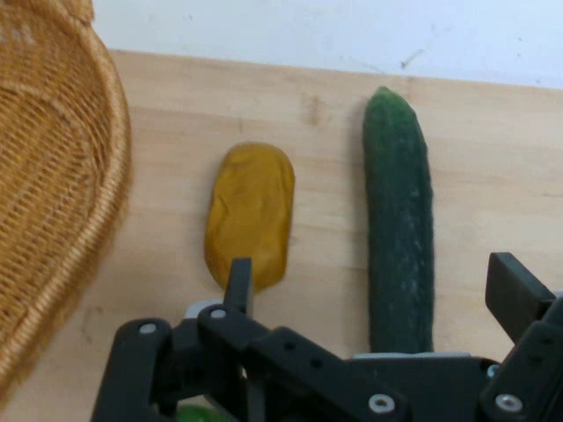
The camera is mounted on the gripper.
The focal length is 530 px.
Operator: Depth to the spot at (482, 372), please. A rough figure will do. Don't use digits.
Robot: four inches
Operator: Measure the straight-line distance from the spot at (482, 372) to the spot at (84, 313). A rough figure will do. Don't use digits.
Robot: eleven inches
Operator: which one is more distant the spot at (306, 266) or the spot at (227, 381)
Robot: the spot at (306, 266)
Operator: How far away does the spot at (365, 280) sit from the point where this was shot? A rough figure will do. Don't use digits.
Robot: thirteen inches
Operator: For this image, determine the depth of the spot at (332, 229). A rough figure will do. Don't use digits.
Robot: thirteen inches
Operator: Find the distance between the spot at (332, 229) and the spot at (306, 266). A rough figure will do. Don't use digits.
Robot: one inch
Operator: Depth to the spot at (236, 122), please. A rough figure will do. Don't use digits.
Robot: fourteen inches
